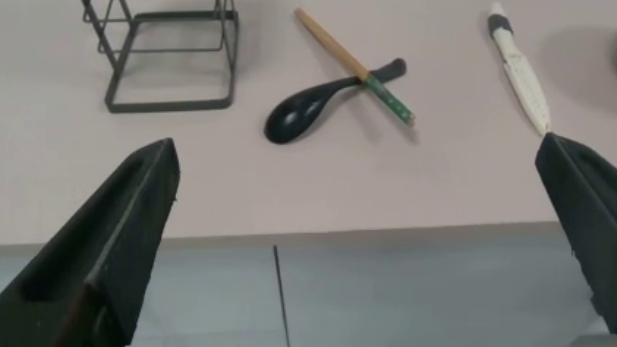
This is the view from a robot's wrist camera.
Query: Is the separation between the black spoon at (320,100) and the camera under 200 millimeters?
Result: nope
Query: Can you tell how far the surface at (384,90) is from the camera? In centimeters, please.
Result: 43.1 centimeters
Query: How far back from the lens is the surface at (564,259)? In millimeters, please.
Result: 454 millimeters
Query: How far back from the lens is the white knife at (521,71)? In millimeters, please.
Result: 479 millimeters
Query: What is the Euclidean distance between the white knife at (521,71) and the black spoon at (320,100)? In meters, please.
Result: 0.216 meters
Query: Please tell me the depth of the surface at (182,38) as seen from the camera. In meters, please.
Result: 0.527 meters
